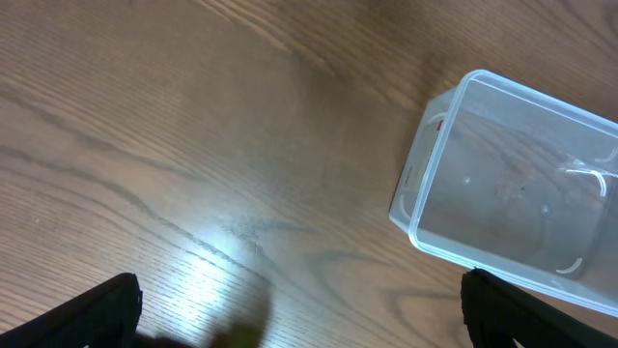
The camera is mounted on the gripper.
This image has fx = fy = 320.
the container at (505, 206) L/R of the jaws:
Right.
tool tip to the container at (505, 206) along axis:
283 mm.
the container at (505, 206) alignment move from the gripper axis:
258 mm right, 146 mm down.
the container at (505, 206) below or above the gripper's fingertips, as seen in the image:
Above.
